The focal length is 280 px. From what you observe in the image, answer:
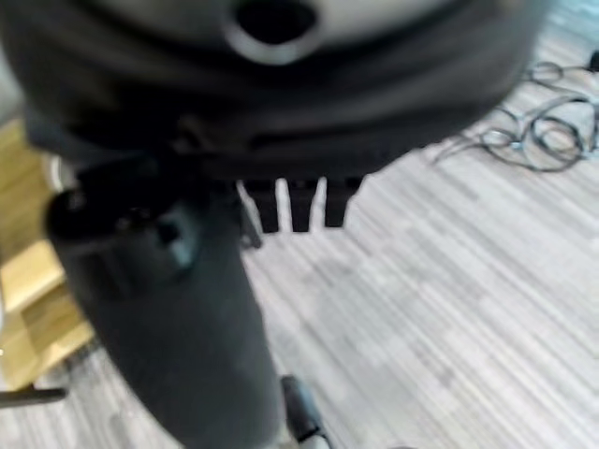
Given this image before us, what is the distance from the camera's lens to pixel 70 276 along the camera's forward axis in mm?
62

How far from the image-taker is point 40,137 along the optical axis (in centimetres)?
5.8

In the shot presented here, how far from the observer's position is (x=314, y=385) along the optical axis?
1.827 feet

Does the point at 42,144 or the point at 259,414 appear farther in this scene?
the point at 259,414

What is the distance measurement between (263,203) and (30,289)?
0.480 metres

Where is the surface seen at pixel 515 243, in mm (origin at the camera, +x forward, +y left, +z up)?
(624, -480, -23)

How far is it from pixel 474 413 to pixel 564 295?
1.007 feet

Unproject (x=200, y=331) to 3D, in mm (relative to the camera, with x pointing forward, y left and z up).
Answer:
(76, 26, -27)

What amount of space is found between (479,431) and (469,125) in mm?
642

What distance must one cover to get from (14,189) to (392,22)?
653mm

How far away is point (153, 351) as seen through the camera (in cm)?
7.3

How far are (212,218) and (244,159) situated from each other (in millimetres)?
21

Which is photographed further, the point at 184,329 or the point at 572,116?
the point at 572,116

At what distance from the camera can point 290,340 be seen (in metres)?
0.597

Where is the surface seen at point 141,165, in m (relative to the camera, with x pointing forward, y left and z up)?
(0.068, 0.038, 0.016)

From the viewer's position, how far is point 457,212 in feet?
2.197

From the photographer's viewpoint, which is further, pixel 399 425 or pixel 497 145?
pixel 497 145

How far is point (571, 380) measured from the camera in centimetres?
50.8

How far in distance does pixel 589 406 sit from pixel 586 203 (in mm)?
432

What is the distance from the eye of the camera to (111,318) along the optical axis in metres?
0.066

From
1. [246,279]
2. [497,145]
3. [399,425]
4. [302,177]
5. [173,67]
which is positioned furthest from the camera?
[497,145]

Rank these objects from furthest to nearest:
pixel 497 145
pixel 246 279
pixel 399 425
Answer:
pixel 497 145 > pixel 399 425 > pixel 246 279

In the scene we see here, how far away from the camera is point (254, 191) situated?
9.3 centimetres
